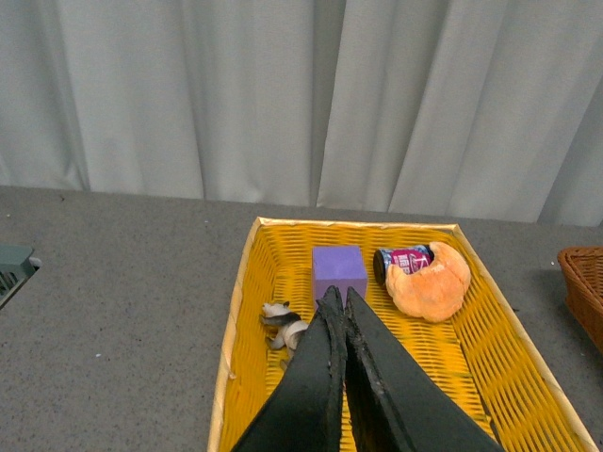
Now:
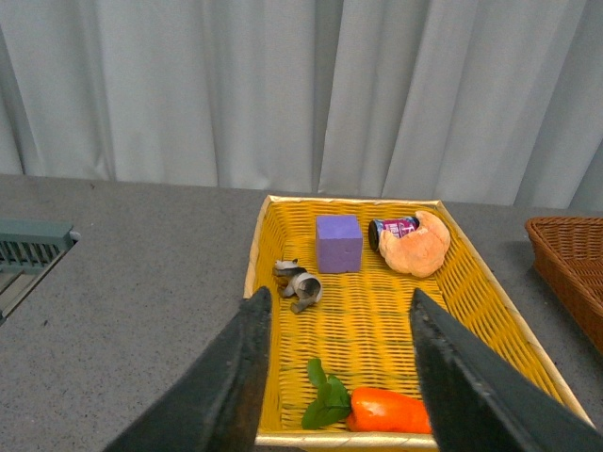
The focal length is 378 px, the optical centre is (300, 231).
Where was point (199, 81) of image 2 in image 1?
[178, 81]
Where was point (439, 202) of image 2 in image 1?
[456, 227]
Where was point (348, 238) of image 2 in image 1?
[349, 278]
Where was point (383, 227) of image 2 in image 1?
[392, 260]
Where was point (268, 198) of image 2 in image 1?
[258, 220]
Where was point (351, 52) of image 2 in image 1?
[357, 48]
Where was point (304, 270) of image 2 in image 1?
[297, 317]
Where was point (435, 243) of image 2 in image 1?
[453, 283]
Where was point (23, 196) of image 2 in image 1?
out of view
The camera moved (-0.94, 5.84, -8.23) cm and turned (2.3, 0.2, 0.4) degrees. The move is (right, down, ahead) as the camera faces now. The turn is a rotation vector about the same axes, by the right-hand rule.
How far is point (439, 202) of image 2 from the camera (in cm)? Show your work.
In image 1: (456, 227)
Lens distortion: small
Without the rotation = (456, 227) rotated by (-2.3, -0.2, -0.4) degrees = (455, 241)
Shift in y = 241 - 202 = 39 px
Pixels from centre = 241 - 231 = 10 px
Depth = (focal length * move down - pixels from centre * move ahead) / shift = (378 * 5.84 - 10 * (-8.23)) / 39 = (2207.52 - (-82.3)) / 39 = 2289.82 / 39 = 58.7 cm
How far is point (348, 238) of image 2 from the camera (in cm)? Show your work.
In image 1: (349, 278)
Lens distortion: small
Without the rotation = (349, 278) rotated by (-2.3, -0.2, -0.4) degrees = (348, 293)
Shift in y = 293 - 238 = 55 px
Pixels from centre = 293 - 231 = 62 px
Depth = (focal length * move down - pixels from centre * move ahead) / shift = (378 * 5.84 - 62 * (-8.23)) / 55 = (2207.52 - (-510.26)) / 55 = 2717.78 / 55 = 49.4 cm
